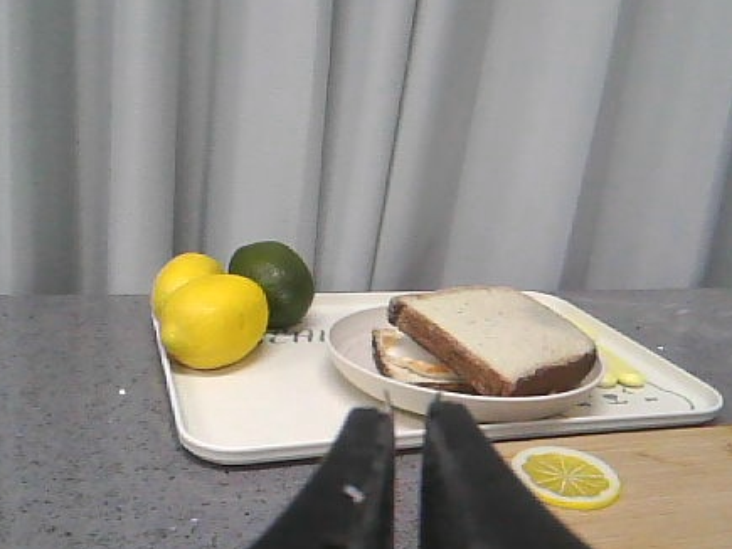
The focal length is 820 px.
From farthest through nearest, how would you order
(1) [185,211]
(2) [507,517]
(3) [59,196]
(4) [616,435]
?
(1) [185,211] > (3) [59,196] > (4) [616,435] > (2) [507,517]

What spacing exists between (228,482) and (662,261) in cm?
64.9

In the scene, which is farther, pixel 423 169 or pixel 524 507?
pixel 423 169

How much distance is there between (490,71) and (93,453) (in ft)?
1.782

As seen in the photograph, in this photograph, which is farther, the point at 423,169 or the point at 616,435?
the point at 423,169

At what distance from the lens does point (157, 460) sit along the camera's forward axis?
460mm

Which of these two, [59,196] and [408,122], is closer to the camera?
[59,196]

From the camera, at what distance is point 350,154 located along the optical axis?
0.764 meters

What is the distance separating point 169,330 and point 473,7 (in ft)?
1.410

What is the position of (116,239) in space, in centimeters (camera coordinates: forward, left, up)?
(73.0, 21.6, 3.0)

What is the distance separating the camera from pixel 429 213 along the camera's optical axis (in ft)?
2.718

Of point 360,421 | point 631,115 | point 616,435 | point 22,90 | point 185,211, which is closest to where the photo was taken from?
point 360,421

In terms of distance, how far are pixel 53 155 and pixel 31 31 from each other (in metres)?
0.101

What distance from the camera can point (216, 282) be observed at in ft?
1.873

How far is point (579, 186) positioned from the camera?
0.856 metres

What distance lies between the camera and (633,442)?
0.486 metres

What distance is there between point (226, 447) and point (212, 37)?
41.7 cm

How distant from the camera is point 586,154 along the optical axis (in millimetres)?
844

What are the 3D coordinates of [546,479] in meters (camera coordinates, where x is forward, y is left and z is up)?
(0.431, -0.094, -0.107)

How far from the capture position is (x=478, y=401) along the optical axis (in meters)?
0.483

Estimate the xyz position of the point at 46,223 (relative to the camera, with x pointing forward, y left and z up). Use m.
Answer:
(0.721, 0.272, 0.044)

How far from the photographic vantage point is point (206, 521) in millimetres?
409

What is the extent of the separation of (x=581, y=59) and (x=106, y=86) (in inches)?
17.82
